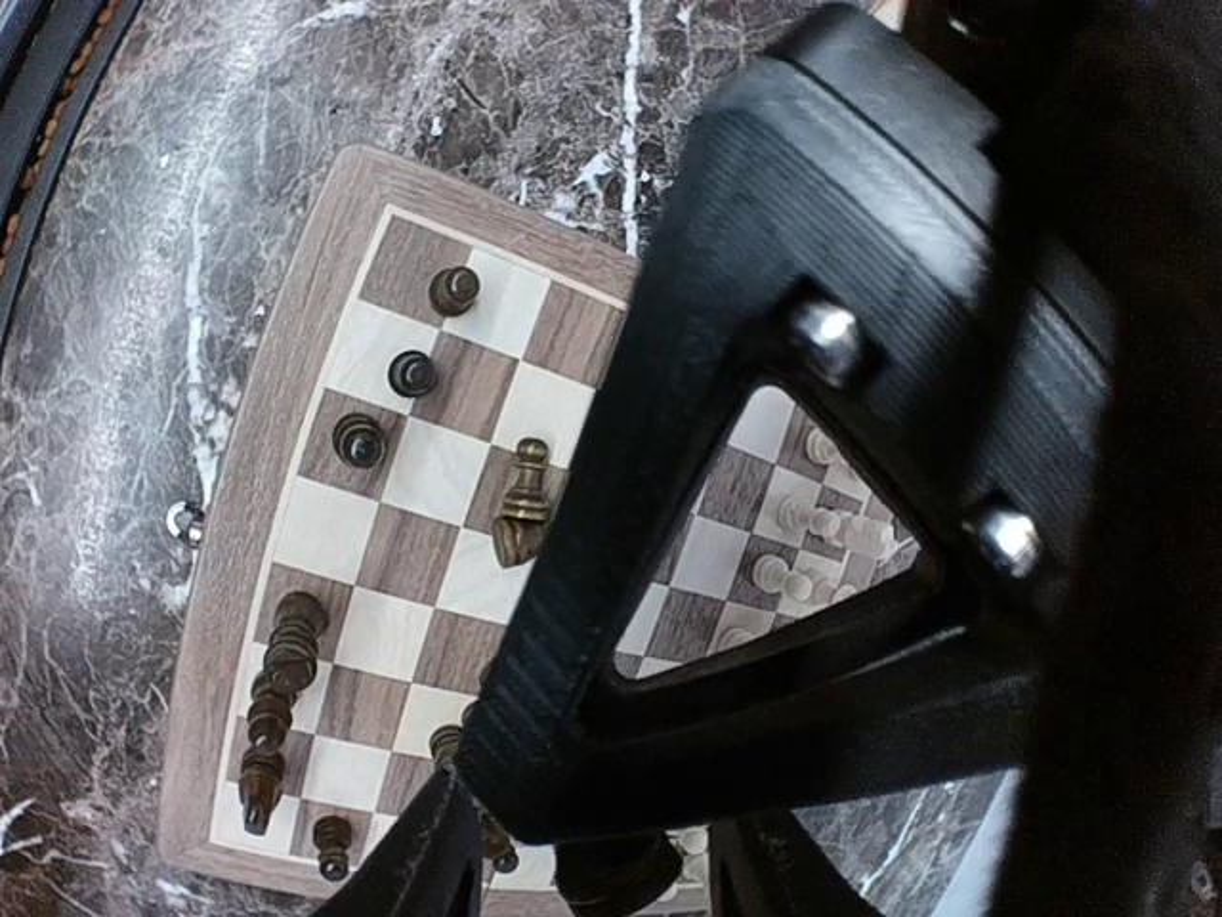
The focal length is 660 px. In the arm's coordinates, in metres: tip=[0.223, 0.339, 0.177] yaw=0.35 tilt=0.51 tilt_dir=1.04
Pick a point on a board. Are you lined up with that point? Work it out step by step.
Board: at (388, 543)
Going straight down, the gripper lands at: (595, 792)
Offset right in the picture: about -0.017 m
Offset up in the picture: about 0.009 m
Picture right, in the arm's axes = (cos(yaw), sin(yaw)) = (cos(0.35), sin(0.35)) = (0.939, 0.343)
Picture up, in the arm's axes = (-sin(yaw), cos(yaw)) = (-0.343, 0.939)
Move = offset right * picture right + offset up * picture up = -0.017 * (0.939, 0.343) + 0.009 * (-0.343, 0.939) = (-0.019, 0.003) m
Goal = tip + move = (0.223, 0.339) + (-0.019, 0.003) = (0.204, 0.342) m
Distance to move = sqrt((-0.019)^2 + 0.003^2) = 0.019 m
Lined up (within 0.02 m)? 0.019 < 0.02, so yes
